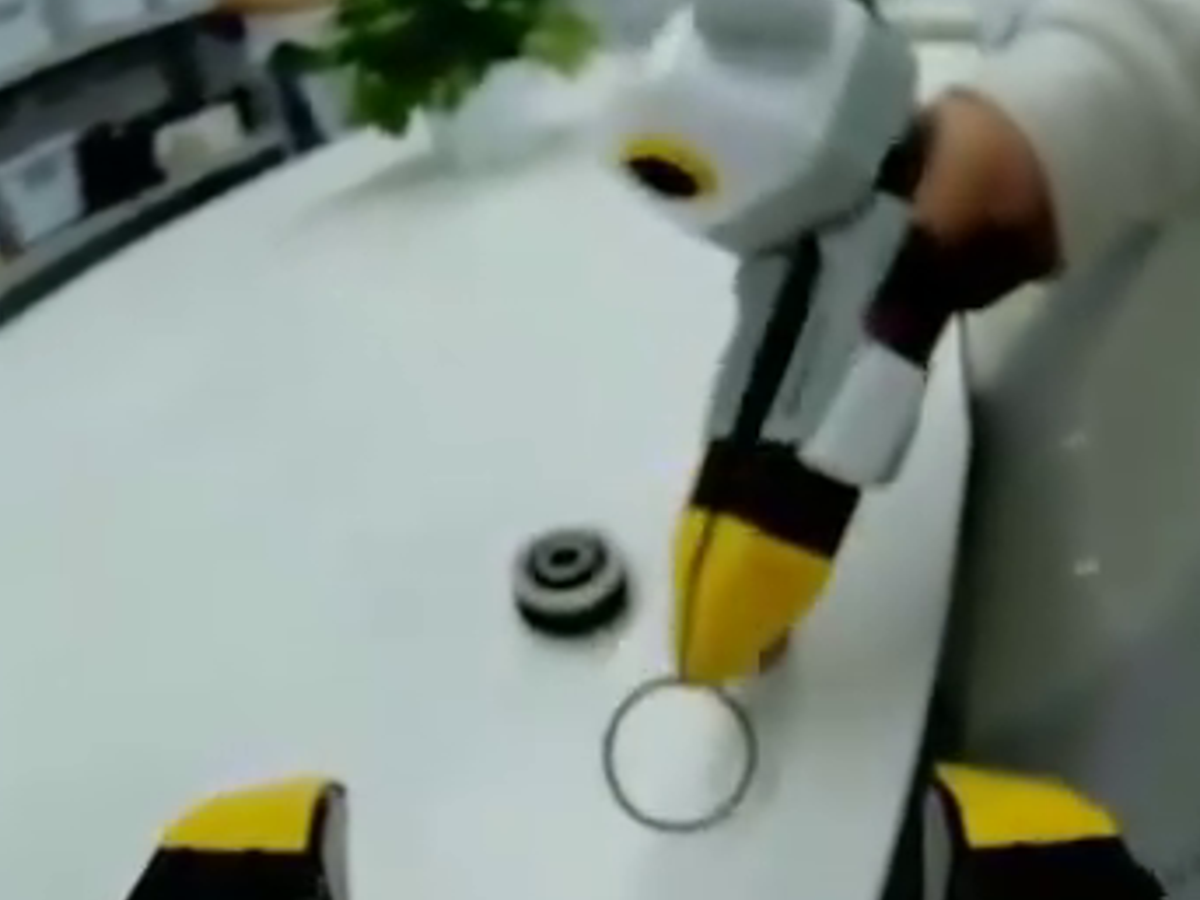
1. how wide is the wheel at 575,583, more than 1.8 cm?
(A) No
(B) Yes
B
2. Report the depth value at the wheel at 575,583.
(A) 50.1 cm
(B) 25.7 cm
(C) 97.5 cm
B
